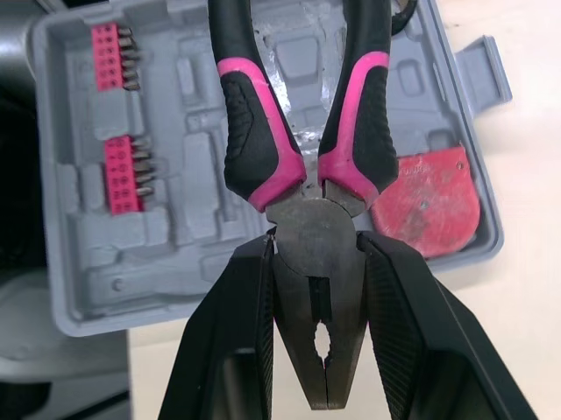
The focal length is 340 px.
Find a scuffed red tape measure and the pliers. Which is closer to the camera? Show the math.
Scuffed red tape measure: at (429, 210), depth ≈ 18.2 cm
Pliers: at (318, 262), depth ≈ 8.6 cm
Comparison: 8.6 < 18.2
Closer to the camera: pliers
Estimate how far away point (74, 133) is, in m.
0.211
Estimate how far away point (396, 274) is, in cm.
6.9
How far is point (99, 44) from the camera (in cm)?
21.2
